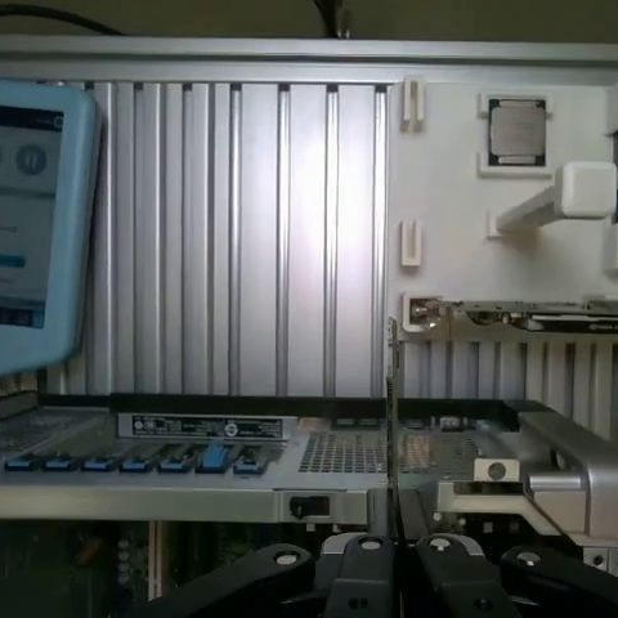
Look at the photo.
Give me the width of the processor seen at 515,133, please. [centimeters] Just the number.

4.4

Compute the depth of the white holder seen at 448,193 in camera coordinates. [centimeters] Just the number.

40.5

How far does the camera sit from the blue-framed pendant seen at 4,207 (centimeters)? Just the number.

38.3

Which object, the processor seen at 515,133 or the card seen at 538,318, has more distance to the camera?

processor

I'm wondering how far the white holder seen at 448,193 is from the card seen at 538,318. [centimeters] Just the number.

13.0

